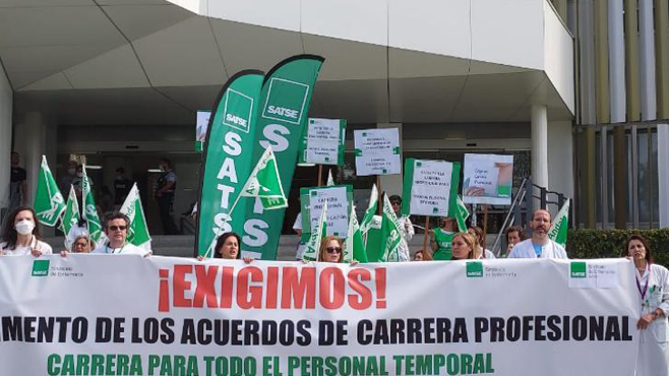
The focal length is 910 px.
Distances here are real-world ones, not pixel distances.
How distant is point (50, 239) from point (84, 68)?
3121 mm

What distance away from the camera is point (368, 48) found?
48.4 ft

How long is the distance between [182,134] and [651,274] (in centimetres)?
1398

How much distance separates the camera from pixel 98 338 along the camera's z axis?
721 cm

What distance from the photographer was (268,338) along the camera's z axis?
7227 millimetres

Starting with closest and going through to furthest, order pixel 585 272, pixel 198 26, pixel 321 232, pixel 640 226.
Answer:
pixel 585 272 < pixel 321 232 < pixel 198 26 < pixel 640 226

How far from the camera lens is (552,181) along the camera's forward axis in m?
18.6

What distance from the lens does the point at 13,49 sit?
1389 centimetres

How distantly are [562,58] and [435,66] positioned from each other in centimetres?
307

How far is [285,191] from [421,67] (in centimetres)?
601

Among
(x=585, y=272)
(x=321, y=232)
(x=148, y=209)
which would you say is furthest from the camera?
(x=148, y=209)

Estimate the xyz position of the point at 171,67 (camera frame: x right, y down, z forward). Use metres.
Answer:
(-2.74, -2.02, 15.19)

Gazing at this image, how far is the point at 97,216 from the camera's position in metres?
10.8

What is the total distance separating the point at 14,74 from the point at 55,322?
868 centimetres

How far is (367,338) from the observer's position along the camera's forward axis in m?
7.25

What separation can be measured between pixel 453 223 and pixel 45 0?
6866 mm

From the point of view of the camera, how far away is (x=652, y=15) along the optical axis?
59.0 feet

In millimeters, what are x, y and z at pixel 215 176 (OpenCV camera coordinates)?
(-1244, -122, 9419)

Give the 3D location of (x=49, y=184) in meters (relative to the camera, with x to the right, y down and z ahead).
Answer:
(-3.23, -0.04, 10.22)

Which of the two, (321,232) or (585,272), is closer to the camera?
(585,272)

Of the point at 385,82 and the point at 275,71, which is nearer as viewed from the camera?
the point at 275,71

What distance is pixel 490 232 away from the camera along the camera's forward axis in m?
19.7

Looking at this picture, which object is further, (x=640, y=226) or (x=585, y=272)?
(x=640, y=226)
